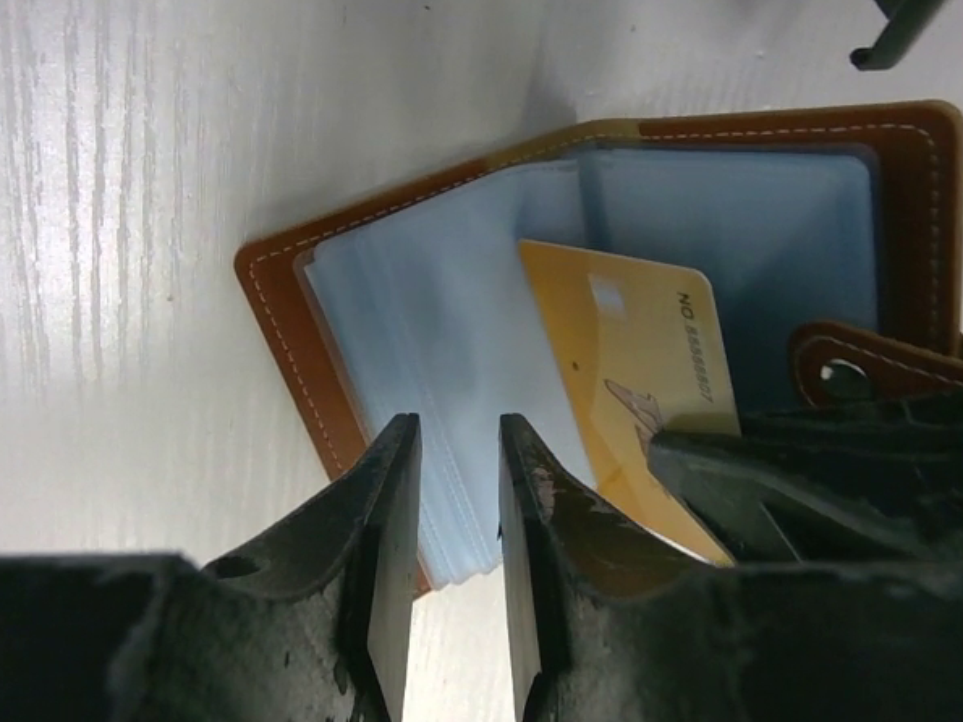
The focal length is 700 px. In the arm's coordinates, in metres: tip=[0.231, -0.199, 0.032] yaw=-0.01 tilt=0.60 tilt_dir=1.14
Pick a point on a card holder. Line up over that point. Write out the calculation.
Card holder: at (907, 347)
Spot straight below the gripper: (439, 398)
Error right in the image ≈ 0.062 m
Error up in the image ≈ 0.029 m
Image right, in the arm's axes = (cos(yaw), sin(yaw)) = (cos(-0.01), sin(-0.01)) = (1.000, -0.010)
Image up, in the arm's axes = (-sin(yaw), cos(yaw)) = (0.010, 1.000)
Move = error right × image right + error up × image up = 0.062 × (1.000, -0.010) + 0.029 × (0.010, 1.000) = (0.062, 0.028) m
Target = tip + move = (0.231, -0.199) + (0.062, 0.028) = (0.293, -0.171) m
Distance to move = √(0.062² + 0.028²) = 0.068 m
Lined up already (within 0.02 m)? 0.068 ≥ 0.02, so no
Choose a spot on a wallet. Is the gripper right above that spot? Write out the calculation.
Wallet: at (797, 201)
Spot straight below the gripper: (439, 398)
Error right in the image ≈ 0.051 m
Error up in the image ≈ 0.050 m
Image right, in the arm's axes = (cos(yaw), sin(yaw)) = (cos(-0.01), sin(-0.01)) = (1.000, -0.010)
Image up, in the arm's axes = (-sin(yaw), cos(yaw)) = (0.010, 1.000)
Move = error right × image right + error up × image up = 0.051 × (1.000, -0.010) + 0.050 × (0.010, 1.000) = (0.051, 0.049) m
Target = tip + move = (0.231, -0.199) + (0.051, 0.049) = (0.282, -0.150) m
Distance to move = √(0.051² + 0.049²) = 0.071 m
Lined up (within 0.02 m)? 0.071 ≥ 0.02, so no
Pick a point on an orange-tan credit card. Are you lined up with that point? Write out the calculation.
Orange-tan credit card: at (630, 314)
Spot straight below the gripper: (439, 398)
Error right in the image ≈ 0.034 m
Error up in the image ≈ 0.024 m
Image right, in the arm's axes = (cos(yaw), sin(yaw)) = (cos(-0.01), sin(-0.01)) = (1.000, -0.010)
Image up, in the arm's axes = (-sin(yaw), cos(yaw)) = (0.010, 1.000)
Move = error right × image right + error up × image up = 0.034 × (1.000, -0.010) + 0.024 × (0.010, 1.000) = (0.034, 0.024) m
Target = tip + move = (0.231, -0.199) + (0.034, 0.024) = (0.265, -0.175) m
Distance to move = √(0.034² + 0.024²) = 0.042 m
Lined up (within 0.02 m)? 0.042 ≥ 0.02, so no
